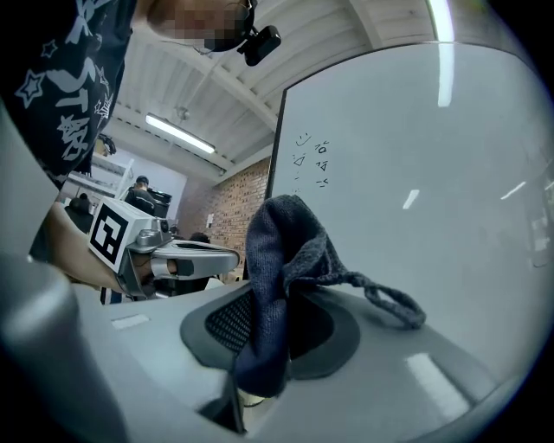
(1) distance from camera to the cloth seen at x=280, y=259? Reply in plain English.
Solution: Relative to the camera, the cloth seen at x=280, y=259 sits at a depth of 85 mm.
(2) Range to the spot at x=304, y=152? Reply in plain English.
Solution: The distance between the lens and the spot at x=304, y=152 is 260 mm.
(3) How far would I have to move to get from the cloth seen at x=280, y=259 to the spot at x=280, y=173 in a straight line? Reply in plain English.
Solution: The distance of the cloth seen at x=280, y=259 from the spot at x=280, y=173 is about 243 mm.
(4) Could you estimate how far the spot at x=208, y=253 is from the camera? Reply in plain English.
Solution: The spot at x=208, y=253 appears at a camera distance of 151 mm.
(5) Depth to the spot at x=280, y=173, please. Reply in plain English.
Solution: The depth of the spot at x=280, y=173 is 291 mm.
